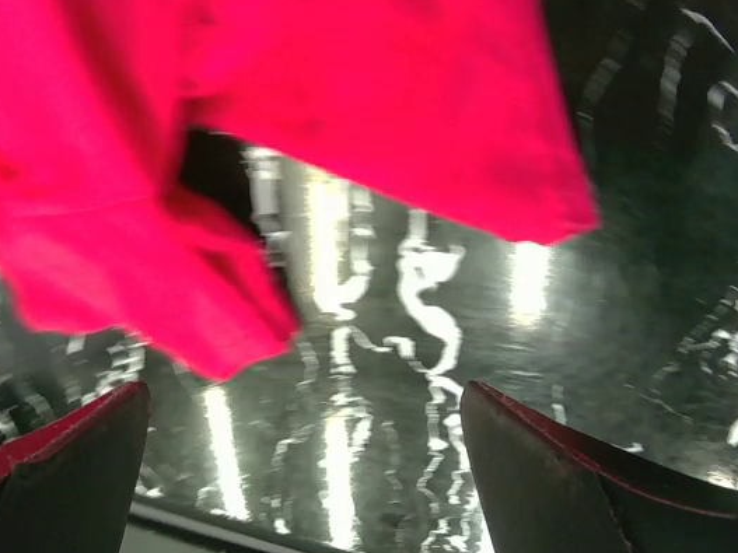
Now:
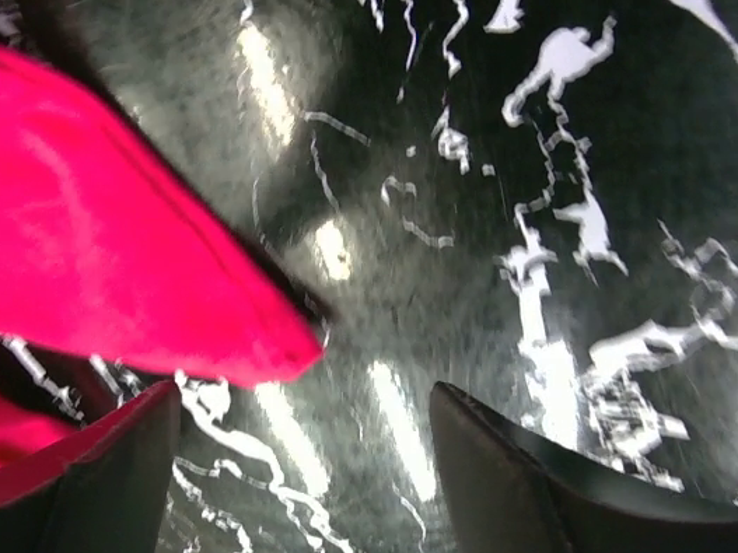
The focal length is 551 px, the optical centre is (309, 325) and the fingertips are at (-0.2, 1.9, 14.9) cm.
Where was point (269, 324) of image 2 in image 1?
[566, 184]
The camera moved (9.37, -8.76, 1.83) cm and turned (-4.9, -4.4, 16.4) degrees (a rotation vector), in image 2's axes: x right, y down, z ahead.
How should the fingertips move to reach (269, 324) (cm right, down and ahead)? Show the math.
Same point in image 1: (566, 184)
Lens distortion: small
Without the rotation = (566, 184) rotated by (4.9, 4.4, -16.4) degrees = (567, 48)
Parallax in x = 567 - 269 = 298 px
Pixels from centre = 567 - 309 = 258 px
Depth = (focal length · move right - pixels from centre · move ahead) / parallax = (551 · 9.37 - 258 · 1.83) / 298 = (5162.87 - 472.14) / 298 = 4690.73 / 298 = 15.7 cm
Right of the camera = (x - centre x) · depth / focal length = (269 - 309) · 15.7 / 551 = -1.1 cm
Down from the camera = (y - centre y) · depth / focal length = (324 - 325) · 15.7 / 551 = 0.0 cm
From the fingertips = (right, down, depth) - fingertips = (-1.1, 0.0, 15.7) - (-0.2, 1.9, 14.9) = (-0.9, -1.9, 0.8) cm
Between the fingers? no
